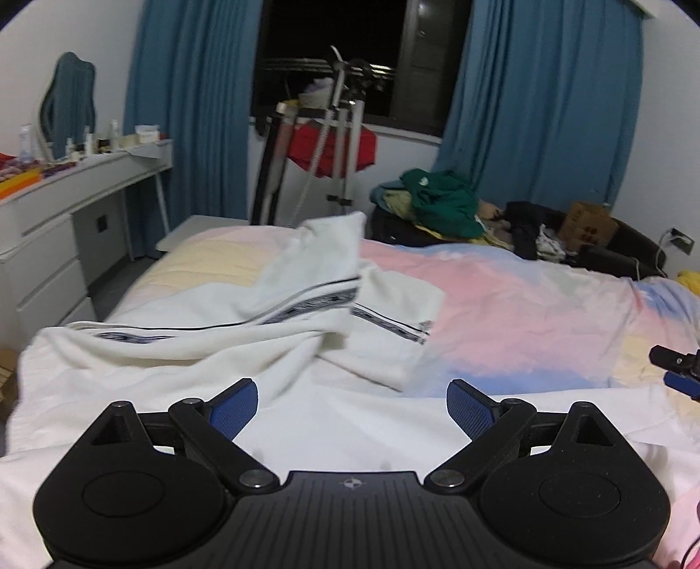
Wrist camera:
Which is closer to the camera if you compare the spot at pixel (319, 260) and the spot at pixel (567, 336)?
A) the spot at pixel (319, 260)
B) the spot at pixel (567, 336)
A
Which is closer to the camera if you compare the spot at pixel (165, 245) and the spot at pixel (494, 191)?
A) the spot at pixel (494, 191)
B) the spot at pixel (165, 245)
B
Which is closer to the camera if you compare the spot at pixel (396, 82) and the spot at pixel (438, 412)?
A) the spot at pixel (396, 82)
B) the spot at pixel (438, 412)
B
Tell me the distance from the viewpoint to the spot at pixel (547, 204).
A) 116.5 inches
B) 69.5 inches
B
